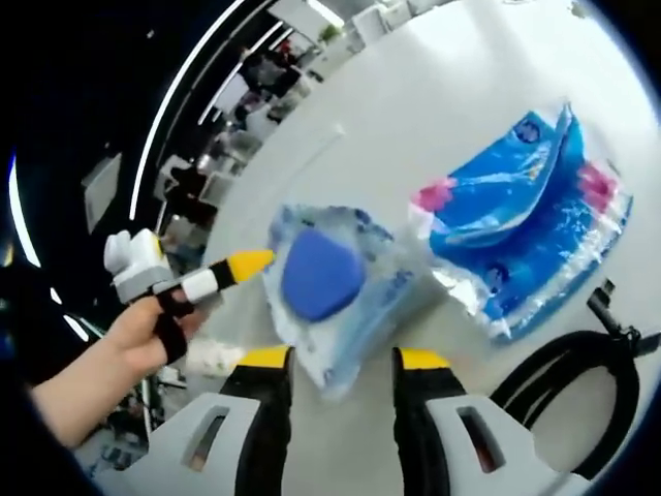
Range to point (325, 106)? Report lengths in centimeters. Around 43.5 centimeters.
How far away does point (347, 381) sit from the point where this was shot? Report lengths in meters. Around 0.113 meters.
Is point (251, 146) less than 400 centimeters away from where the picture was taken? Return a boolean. True
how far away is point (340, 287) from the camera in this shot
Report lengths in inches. Around 6.4 inches.
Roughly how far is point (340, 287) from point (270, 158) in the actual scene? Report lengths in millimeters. Around 554 millimeters.
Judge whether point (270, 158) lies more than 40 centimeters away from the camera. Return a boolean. True
